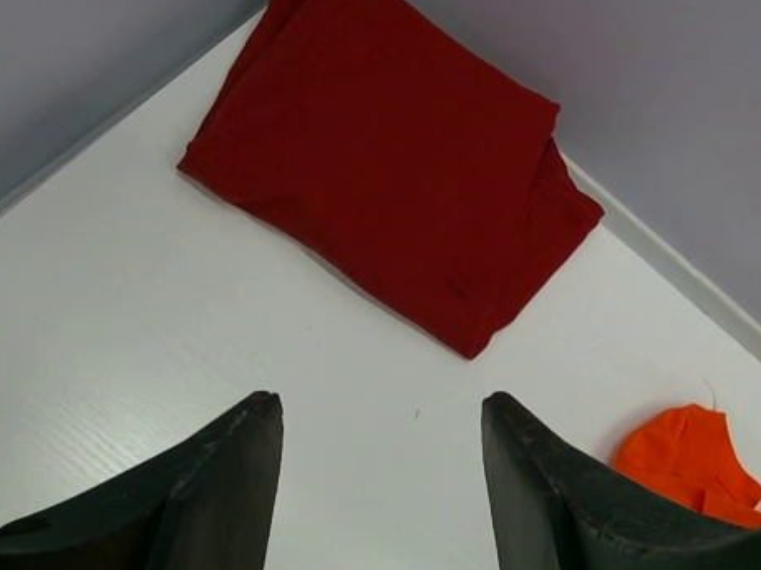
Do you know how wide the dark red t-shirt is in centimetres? 29.0
